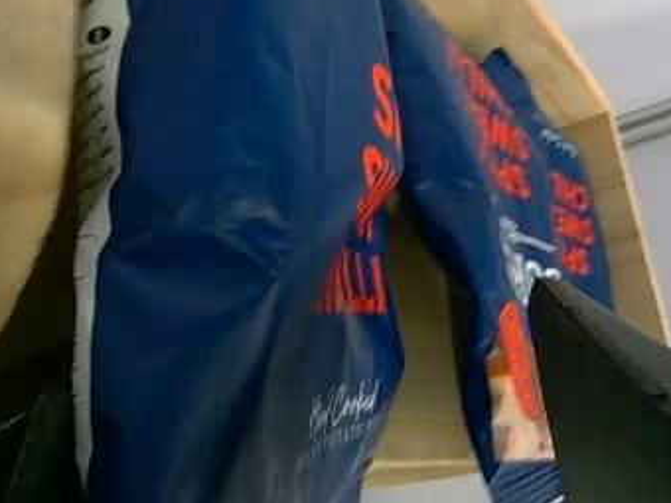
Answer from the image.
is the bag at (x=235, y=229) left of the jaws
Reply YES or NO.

YES

